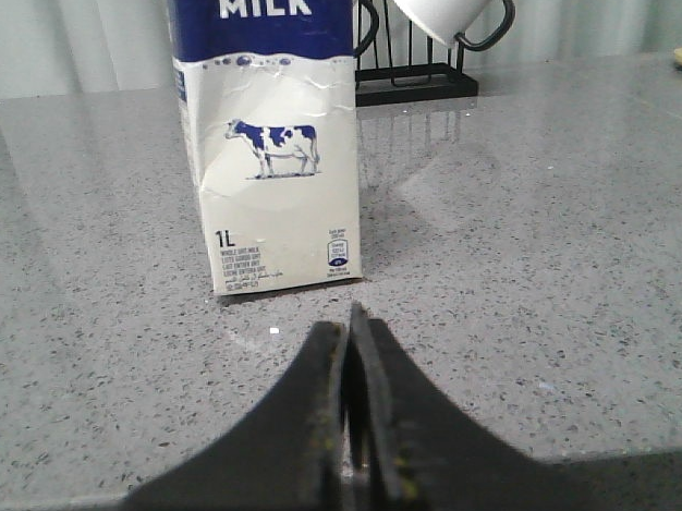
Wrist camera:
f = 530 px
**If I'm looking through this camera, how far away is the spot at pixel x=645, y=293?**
25.0 centimeters

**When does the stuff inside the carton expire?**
I can't tell, as no expiry date can be seen from here.

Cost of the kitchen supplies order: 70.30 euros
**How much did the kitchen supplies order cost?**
The kitchen supplies order cost 70.30 euros.

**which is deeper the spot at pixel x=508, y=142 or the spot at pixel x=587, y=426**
the spot at pixel x=508, y=142

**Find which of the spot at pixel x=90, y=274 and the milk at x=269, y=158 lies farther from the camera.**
the spot at pixel x=90, y=274

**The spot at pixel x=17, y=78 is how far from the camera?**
69.9 centimeters

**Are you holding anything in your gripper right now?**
No, the gripper doesn't appear to be holding anything.

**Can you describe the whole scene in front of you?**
A white and dark blue milk carton with a picture of a cow stands on a speckled grey countertop. Behind it, a white cup rests at an angle on a black rack. A dark, blurry shape, probably part of the gripper, is at the bottom of the view.

